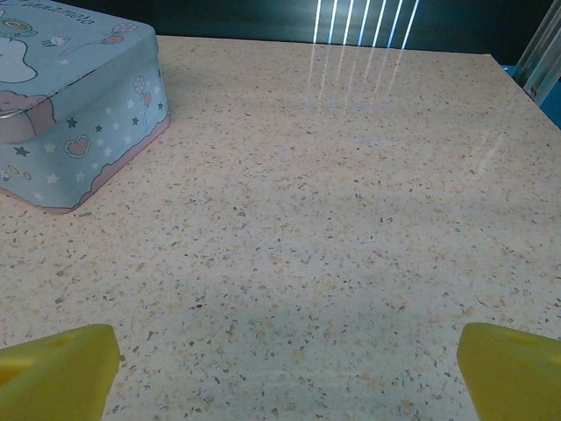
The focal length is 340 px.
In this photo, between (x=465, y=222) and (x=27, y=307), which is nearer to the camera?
(x=27, y=307)

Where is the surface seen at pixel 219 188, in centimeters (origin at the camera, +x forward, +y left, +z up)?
(24.5, 4.4, 1.8)

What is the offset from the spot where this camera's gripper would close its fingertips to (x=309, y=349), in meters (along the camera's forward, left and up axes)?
(0.081, -0.013, -0.034)

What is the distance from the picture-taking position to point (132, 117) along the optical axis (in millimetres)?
243

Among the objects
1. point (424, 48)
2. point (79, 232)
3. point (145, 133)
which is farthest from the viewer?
point (424, 48)

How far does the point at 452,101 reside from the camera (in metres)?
0.348

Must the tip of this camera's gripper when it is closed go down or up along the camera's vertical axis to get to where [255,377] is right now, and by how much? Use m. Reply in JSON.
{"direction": "down", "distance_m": 0.043}

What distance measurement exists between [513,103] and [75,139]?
402 mm

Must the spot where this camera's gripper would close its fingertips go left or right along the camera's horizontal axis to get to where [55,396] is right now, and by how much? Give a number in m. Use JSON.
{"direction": "left", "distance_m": 0.049}

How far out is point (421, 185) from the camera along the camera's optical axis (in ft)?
0.856

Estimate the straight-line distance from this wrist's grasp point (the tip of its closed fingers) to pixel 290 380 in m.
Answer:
0.083

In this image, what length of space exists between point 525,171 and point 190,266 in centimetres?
27.5

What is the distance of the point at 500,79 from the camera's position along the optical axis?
38.9 centimetres

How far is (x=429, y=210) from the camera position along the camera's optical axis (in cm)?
24.4

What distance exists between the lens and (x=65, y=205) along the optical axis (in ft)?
0.711

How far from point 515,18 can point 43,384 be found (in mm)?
535

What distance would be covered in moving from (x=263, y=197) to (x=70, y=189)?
12.3cm

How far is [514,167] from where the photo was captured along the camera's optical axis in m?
0.282

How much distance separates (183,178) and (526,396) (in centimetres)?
22.6

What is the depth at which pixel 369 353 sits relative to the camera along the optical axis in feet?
0.571

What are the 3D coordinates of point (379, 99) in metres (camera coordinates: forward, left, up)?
(0.342, -0.097, 0.114)

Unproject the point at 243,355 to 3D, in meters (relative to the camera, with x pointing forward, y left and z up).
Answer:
(0.169, 0.019, -0.070)

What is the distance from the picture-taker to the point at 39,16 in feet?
0.784

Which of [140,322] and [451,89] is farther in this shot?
[451,89]

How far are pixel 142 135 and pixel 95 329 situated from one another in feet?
0.671

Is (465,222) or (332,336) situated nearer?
(332,336)

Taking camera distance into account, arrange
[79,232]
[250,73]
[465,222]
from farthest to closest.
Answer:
[250,73]
[465,222]
[79,232]
